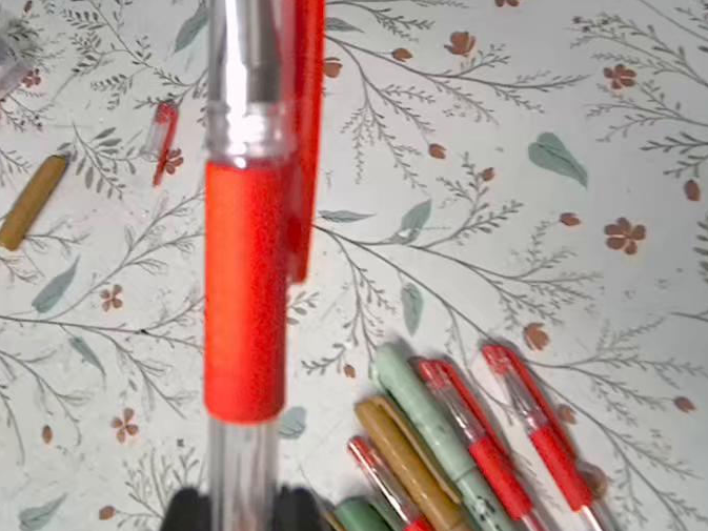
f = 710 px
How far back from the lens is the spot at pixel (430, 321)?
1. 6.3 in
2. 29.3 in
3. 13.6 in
3.
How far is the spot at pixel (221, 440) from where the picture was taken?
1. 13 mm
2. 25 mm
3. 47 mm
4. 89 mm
4.
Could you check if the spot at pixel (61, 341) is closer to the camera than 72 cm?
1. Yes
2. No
1.
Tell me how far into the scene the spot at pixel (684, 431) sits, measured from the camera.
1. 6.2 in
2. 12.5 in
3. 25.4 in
2.
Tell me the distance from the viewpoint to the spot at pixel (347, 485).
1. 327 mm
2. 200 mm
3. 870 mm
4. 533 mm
1.
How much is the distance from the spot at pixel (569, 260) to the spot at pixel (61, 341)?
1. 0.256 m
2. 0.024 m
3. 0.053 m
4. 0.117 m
1.
